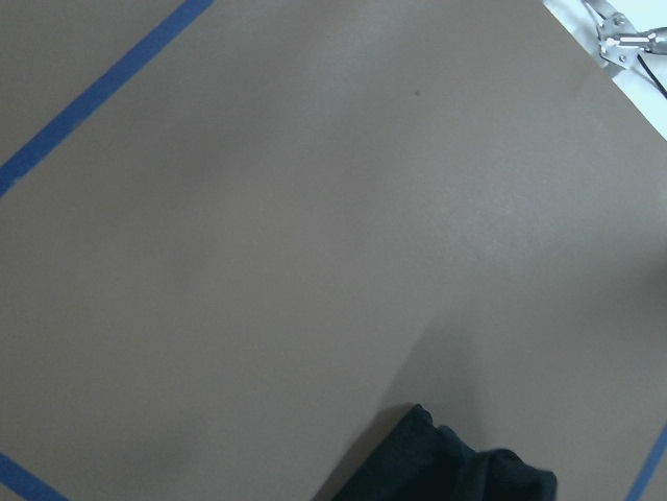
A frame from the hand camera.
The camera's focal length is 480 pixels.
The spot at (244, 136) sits 25.6 cm from the camera.
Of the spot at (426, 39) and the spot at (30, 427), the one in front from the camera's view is the spot at (30, 427).
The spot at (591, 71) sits 32.6 cm from the camera.
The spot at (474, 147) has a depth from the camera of 29.6 cm.
